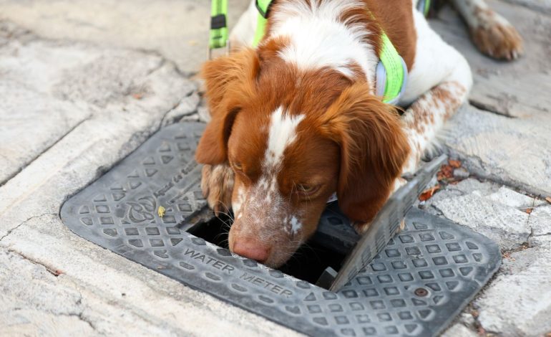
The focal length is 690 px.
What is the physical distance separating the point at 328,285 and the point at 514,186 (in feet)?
3.30

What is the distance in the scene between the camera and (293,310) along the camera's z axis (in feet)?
7.29

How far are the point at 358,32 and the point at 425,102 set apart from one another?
28.0 inches

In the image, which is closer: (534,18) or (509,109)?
(509,109)

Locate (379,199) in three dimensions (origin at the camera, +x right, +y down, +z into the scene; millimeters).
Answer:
(382, 114, 2512)

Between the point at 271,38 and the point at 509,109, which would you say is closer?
the point at 271,38

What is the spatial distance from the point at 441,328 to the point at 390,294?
222 mm

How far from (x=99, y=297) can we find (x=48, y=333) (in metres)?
0.20

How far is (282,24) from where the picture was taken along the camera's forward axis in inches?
105

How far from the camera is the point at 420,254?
2.51 metres

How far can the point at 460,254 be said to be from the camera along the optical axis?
2508mm

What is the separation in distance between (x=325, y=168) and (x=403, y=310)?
544mm

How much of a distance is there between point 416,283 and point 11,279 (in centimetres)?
138

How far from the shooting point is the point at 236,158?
2402 mm

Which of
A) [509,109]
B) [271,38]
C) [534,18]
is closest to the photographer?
[271,38]

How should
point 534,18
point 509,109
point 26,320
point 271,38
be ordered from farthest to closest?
1. point 534,18
2. point 509,109
3. point 271,38
4. point 26,320

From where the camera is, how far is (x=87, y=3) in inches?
163

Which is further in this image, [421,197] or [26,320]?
[421,197]

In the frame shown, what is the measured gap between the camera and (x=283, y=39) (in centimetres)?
252

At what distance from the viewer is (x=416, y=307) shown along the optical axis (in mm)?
2270

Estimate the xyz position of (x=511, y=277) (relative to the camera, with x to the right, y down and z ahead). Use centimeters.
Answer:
(83, 38, 240)

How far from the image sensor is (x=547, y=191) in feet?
9.29

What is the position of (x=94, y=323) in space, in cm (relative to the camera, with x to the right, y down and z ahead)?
(-57, 49, 215)
